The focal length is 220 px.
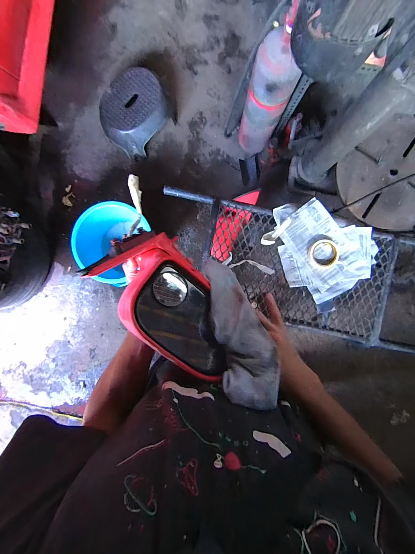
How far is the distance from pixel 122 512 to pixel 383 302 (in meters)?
0.938

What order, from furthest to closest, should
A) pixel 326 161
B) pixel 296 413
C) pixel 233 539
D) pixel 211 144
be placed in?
pixel 211 144 > pixel 326 161 > pixel 296 413 > pixel 233 539

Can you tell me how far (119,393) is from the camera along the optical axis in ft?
1.119

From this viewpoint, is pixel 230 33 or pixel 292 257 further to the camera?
pixel 230 33

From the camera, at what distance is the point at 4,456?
22.9cm

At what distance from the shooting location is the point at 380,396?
1.351 meters

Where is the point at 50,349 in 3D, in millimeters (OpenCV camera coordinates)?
(-980, 451, 1398)

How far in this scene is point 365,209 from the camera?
31.93 inches

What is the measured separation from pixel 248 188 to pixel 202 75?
0.741m

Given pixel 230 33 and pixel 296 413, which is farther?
pixel 230 33

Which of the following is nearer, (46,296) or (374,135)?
(374,135)

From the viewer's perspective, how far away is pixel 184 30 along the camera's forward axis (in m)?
1.351

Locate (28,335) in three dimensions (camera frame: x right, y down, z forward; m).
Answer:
(-1.124, 0.371, 1.409)

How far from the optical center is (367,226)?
0.802 m

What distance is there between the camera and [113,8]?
1368mm

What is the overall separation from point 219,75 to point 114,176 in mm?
873

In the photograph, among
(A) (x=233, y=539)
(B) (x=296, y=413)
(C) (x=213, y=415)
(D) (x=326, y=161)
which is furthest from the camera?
(D) (x=326, y=161)

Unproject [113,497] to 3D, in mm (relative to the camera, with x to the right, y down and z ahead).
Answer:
(-72, 169, 172)

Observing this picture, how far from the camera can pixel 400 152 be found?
81.9cm

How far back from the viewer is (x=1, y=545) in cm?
15.2

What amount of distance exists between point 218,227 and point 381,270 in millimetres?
609

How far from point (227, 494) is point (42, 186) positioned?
5.728 ft

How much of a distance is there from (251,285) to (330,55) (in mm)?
592
